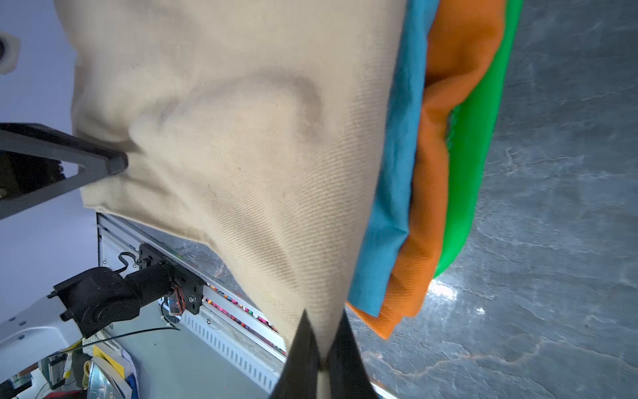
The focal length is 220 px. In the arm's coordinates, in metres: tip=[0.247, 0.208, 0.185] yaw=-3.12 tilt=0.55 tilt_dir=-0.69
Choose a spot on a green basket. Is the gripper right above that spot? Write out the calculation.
Green basket: at (473, 118)
Where the gripper would land: (350, 278)
Error right in the picture ~ 0.061 m
Error up in the picture ~ 0.089 m
Picture right, in the arm's axes = (cos(yaw), sin(yaw)) = (cos(-3.12), sin(-3.12)) = (-1.000, -0.022)
Picture up, in the arm's axes = (-sin(yaw), cos(yaw)) = (0.022, -1.000)
Move = error right * picture right + error up * picture up = 0.061 * (-1.000, -0.022) + 0.089 * (0.022, -1.000) = (-0.059, -0.090) m
Target = tip + move = (0.247, 0.208) + (-0.059, -0.090) = (0.188, 0.118) m
Distance to move = sqrt((-0.059)**2 + (-0.090)**2) = 0.108 m
Lined up (within 0.02 m)? 0.108 >= 0.02, so no
